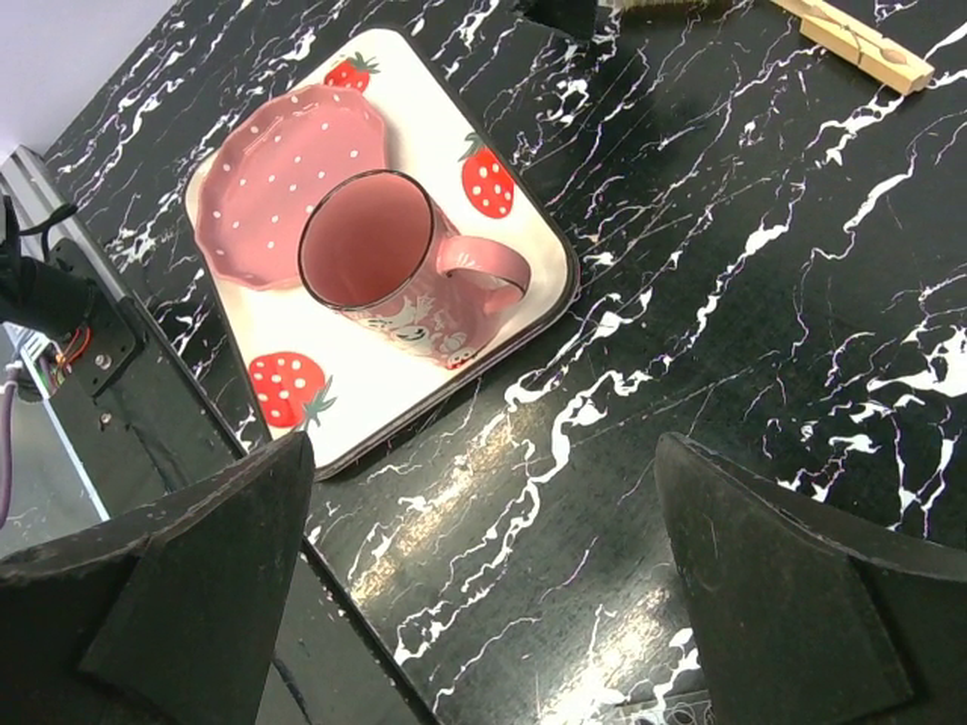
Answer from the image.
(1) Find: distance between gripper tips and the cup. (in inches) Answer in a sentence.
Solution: Measured from the fingertips, the cup is 10.0 inches away.
